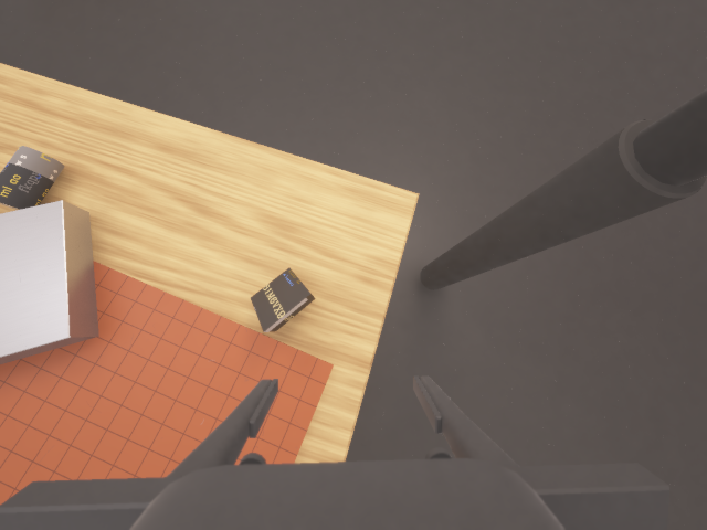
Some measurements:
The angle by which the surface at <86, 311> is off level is 90°.
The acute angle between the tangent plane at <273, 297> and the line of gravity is 46°.
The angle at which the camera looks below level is 76°.
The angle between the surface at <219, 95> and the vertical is 90°.
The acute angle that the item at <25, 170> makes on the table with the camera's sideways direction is 74°.
